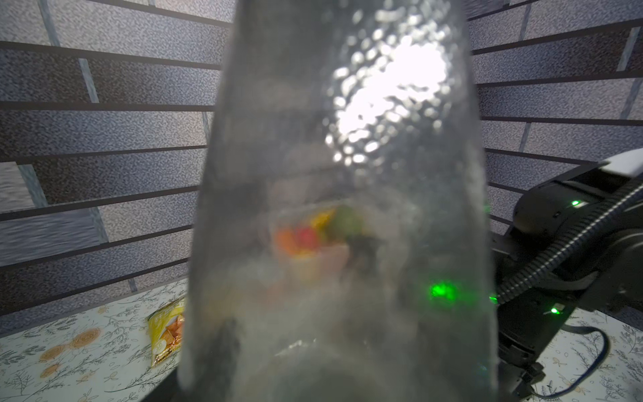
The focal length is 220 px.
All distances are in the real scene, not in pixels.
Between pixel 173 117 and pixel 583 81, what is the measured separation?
0.92 meters

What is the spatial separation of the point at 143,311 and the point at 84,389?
0.14 meters

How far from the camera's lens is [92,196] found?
1.531 feet

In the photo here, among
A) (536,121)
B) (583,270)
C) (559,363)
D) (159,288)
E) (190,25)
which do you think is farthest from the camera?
(536,121)

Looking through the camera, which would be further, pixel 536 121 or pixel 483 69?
pixel 483 69

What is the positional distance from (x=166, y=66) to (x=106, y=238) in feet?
1.23

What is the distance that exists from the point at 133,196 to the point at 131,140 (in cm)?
11.6

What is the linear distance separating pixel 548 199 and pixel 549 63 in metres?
0.60

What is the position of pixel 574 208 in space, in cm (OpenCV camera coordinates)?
(18.0, 0.6, 16.2)

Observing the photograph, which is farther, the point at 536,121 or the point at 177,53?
the point at 536,121

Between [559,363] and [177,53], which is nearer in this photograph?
[559,363]

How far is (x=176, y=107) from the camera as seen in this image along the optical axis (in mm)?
507

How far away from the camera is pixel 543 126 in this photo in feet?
1.86

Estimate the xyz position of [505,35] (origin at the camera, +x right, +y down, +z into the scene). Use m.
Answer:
(0.483, -0.415, 0.604)

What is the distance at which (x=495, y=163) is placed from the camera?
2.193 ft

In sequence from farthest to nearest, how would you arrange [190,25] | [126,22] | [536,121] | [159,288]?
[536,121] → [159,288] → [190,25] → [126,22]

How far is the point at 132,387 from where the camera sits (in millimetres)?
343

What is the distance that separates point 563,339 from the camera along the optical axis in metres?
0.42

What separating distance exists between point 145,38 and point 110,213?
1.147 feet

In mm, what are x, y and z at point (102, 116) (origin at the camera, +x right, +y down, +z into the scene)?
(-438, -154, 444)

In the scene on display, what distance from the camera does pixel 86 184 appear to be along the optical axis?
17.97 inches

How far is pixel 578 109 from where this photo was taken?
1.688ft

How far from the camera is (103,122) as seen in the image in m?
0.45
